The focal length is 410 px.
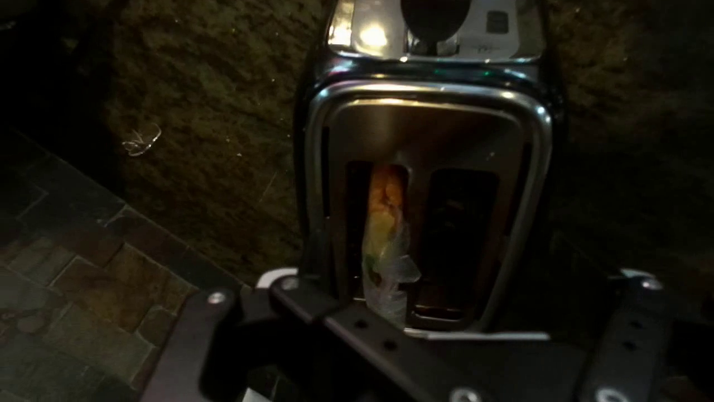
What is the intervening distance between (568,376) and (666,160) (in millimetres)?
409

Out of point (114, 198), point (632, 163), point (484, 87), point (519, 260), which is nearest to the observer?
point (484, 87)

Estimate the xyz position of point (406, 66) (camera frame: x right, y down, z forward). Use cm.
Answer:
(2.3, -6.9, 20.7)

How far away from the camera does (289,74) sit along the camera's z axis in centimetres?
39.6

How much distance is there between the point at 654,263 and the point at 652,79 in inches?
9.31

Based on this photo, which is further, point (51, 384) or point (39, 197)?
point (39, 197)

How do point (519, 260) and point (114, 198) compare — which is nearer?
point (519, 260)

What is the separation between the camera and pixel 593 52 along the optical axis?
0.34 m

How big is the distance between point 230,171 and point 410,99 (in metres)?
0.33

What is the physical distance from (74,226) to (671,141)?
2.110ft

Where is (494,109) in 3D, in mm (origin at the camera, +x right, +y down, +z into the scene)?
(65, -45, 198)

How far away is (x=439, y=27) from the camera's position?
0.710 feet

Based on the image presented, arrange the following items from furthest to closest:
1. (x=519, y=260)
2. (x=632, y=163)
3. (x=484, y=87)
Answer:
(x=632, y=163) > (x=519, y=260) > (x=484, y=87)

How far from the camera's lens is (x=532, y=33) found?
22.8 cm

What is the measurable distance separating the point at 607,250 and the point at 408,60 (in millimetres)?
396

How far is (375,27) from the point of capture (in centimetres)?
23.6

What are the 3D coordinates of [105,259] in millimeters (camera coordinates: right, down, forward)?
(-306, 68, 493)

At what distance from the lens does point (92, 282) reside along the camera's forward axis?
0.47 m

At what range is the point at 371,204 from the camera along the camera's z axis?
0.25 metres

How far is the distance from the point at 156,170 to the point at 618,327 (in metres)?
0.52

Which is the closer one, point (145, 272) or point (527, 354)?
point (527, 354)

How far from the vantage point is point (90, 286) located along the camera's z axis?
0.47 m

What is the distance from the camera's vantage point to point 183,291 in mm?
546
